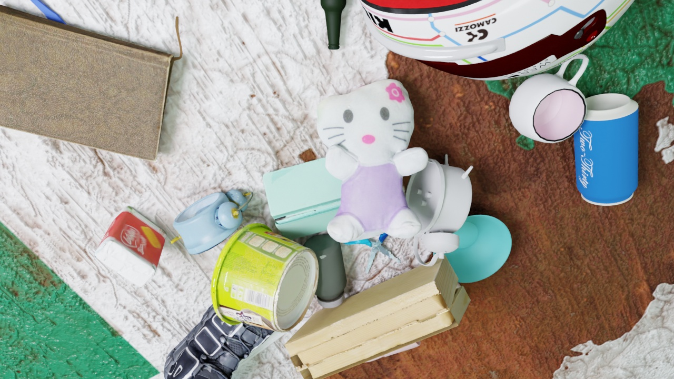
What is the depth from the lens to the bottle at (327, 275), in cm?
74.5
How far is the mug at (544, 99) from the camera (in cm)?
64.7
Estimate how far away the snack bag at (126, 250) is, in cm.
66.2
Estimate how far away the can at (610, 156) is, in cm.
68.8
